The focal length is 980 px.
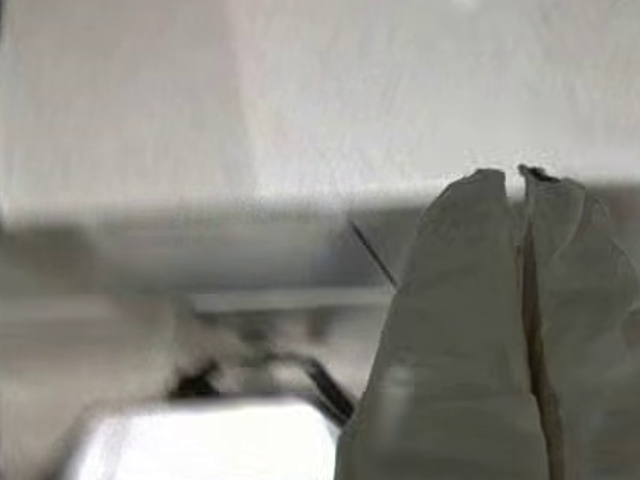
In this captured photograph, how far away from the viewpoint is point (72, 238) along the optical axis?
51.6cm

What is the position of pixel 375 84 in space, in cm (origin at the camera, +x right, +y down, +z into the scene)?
(2.8, -7.7, 48.8)

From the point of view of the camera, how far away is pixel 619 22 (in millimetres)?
465

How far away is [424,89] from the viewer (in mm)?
482

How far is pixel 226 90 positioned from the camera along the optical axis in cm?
50.4

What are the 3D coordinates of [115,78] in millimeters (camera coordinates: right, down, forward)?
(-103, -82, 517)

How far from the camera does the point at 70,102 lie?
52.0 cm

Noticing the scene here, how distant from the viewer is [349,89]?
19.30 inches

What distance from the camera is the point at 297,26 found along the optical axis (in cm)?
50.1

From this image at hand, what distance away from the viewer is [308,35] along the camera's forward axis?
1.637 ft

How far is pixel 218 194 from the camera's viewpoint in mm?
497

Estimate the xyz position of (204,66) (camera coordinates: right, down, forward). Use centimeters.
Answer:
(-5.7, -8.8, 50.8)
